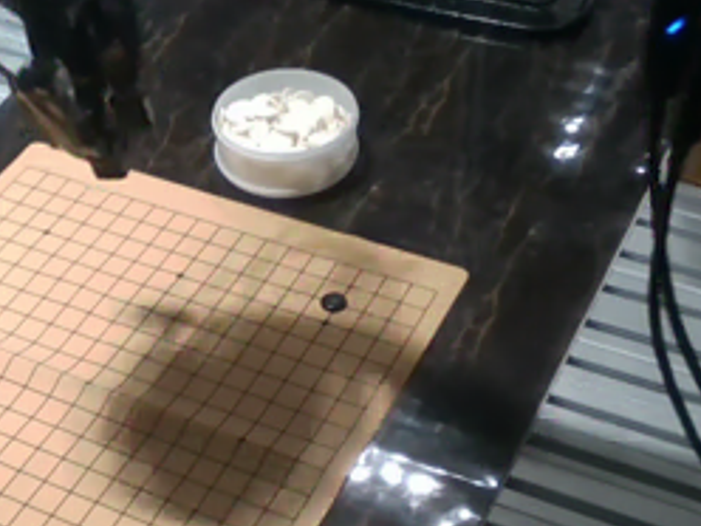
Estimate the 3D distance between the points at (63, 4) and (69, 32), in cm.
2.6
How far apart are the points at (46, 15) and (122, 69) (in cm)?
10.4
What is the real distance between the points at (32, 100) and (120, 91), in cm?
11.1
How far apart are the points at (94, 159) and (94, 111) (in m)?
0.03
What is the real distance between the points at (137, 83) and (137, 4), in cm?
4.8
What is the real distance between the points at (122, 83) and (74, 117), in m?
0.09
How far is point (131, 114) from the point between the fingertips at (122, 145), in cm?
2.6
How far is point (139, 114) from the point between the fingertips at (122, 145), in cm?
2.6
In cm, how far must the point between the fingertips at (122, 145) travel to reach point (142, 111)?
2.7
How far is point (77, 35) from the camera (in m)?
0.76
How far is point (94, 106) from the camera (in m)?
0.78
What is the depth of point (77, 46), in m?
0.76
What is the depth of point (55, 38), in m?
0.74
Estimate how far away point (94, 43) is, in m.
0.76
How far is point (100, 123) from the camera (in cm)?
78.8
